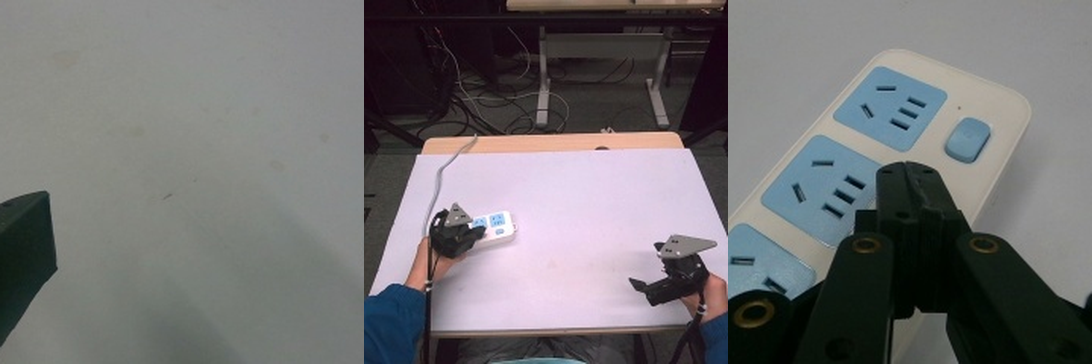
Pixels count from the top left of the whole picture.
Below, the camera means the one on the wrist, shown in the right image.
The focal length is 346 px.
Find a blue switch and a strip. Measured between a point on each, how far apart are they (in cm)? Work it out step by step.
Blue switch: at (967, 139), depth ≈ 12.2 cm
Strip: at (825, 189), depth ≈ 11.8 cm
Gap across the image ≈ 5.3 cm
Depth gap = 12.2 - 11.8 = 0.4 cm
Straight-line distance = √(gap across the image² + depth gap²) = √(5.3² + 0.4²) = 5.3 cm
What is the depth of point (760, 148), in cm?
16.7
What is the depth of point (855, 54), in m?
0.193
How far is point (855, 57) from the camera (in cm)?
19.2
